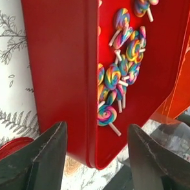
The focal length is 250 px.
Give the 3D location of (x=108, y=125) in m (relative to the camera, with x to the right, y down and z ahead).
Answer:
(0.014, 0.032, 0.272)

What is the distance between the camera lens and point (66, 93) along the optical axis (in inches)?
7.12

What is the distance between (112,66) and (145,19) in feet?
0.273

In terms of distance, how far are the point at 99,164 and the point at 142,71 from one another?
0.564ft

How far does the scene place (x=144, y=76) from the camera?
1.138ft

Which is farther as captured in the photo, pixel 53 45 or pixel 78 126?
pixel 78 126

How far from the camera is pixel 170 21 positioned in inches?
11.79

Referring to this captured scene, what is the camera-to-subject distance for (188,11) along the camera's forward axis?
0.929 feet

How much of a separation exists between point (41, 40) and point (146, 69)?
0.203 m

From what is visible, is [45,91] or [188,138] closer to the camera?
[45,91]

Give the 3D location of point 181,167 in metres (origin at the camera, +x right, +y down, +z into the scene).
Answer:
(0.028, 0.023, 0.081)

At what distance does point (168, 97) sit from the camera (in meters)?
0.347

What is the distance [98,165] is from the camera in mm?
216

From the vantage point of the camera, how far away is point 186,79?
0.510 meters

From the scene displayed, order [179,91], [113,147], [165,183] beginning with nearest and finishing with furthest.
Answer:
[165,183] → [113,147] → [179,91]

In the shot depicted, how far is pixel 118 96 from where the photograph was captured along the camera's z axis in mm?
294

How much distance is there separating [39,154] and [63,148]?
0.041 metres

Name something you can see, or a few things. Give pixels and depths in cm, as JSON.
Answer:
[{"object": "red tray", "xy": [59, 50], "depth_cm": 16.7}]
